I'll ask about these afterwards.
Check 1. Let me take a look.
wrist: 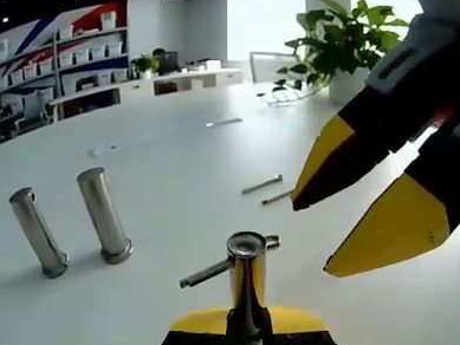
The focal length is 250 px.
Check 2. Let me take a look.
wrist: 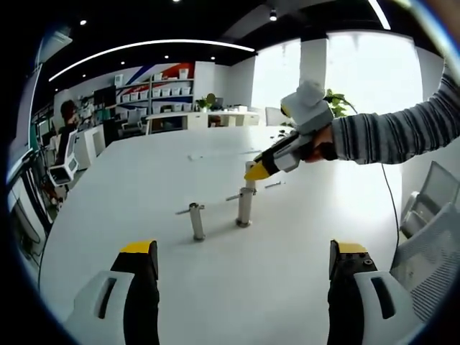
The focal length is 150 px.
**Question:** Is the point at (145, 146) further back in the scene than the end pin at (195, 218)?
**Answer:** Yes

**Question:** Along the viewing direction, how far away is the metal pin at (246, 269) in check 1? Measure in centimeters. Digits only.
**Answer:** 8.2

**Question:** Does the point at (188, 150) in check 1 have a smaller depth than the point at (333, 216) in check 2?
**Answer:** No

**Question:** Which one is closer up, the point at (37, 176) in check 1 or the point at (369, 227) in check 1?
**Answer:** point at (369, 227) in check 1

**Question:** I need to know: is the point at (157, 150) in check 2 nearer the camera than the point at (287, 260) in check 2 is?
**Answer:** No

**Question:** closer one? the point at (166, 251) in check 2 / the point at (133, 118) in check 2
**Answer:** point at (166, 251) in check 2

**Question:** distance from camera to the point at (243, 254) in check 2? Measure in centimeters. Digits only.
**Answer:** 19.2

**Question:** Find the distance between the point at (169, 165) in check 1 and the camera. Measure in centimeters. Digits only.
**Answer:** 30.4

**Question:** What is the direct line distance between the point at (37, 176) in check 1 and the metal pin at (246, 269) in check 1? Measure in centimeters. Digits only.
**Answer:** 38.9

